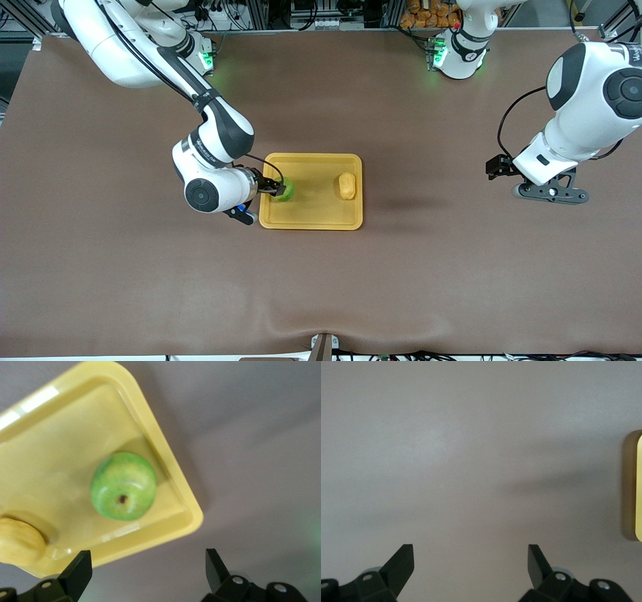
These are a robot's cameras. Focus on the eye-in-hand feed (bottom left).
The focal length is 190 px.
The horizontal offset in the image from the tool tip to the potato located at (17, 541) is 199 mm to the left.
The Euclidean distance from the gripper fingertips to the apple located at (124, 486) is 73 mm.
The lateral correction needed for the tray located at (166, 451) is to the right.
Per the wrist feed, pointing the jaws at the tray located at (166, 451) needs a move up.
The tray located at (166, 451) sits 225 mm from the camera.
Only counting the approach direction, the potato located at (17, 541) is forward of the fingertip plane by 115 mm.
